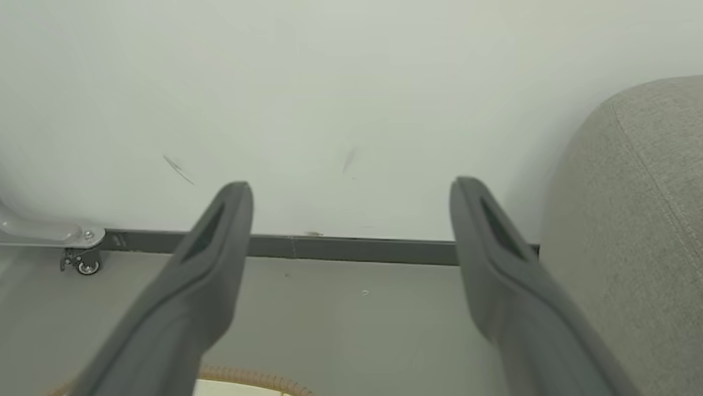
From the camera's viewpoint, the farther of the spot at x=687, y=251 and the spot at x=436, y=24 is the spot at x=436, y=24.
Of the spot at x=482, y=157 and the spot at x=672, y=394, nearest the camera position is the spot at x=672, y=394.
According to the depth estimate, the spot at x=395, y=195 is 69.5 cm from the camera.
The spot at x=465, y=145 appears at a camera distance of 62.9 cm.
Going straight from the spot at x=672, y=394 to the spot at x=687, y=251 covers 8.7 cm.
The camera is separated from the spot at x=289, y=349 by 66.9 cm.
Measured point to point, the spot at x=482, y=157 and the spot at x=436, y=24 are 18.2 cm apart.
